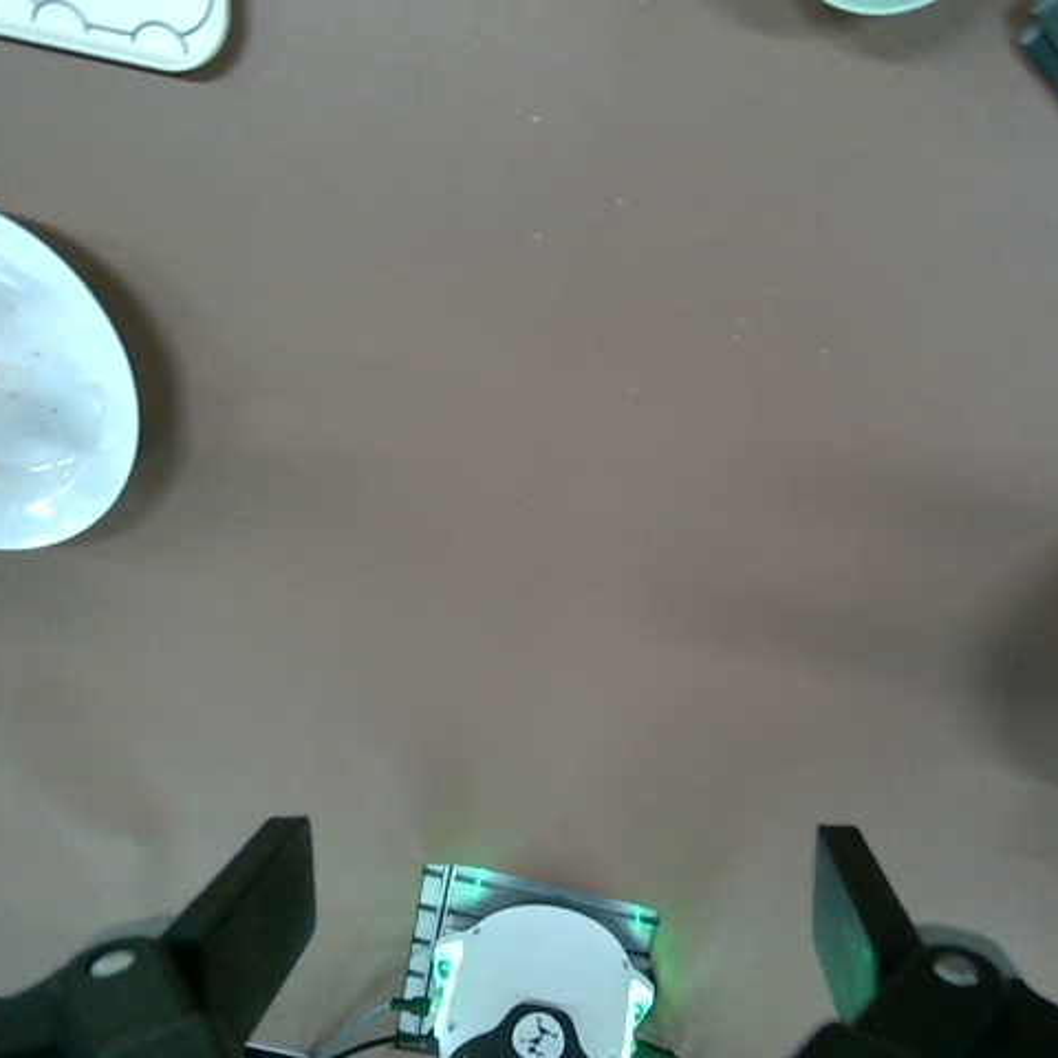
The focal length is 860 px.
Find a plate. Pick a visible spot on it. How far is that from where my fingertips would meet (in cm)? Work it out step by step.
Where the fingertips would meet: pixel (571, 843), depth ≈ 16.4 cm
Plate: pixel (5, 422), depth ≈ 56.4 cm
Ahead = object depth - fingertip depth = 56.4 - 16.4 = 40.0 cm
Right of the fingertips ≈ -40.5 cm
Down from the fingertips ≈ -13.4 cm
Total distance = √(ahead² + right² + down²) = √(40.0² + (-40.5)² + (-13.4)²) = 58.5 cm
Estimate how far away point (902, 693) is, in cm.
60.5
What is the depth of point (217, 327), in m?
0.54
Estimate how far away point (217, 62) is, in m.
0.48
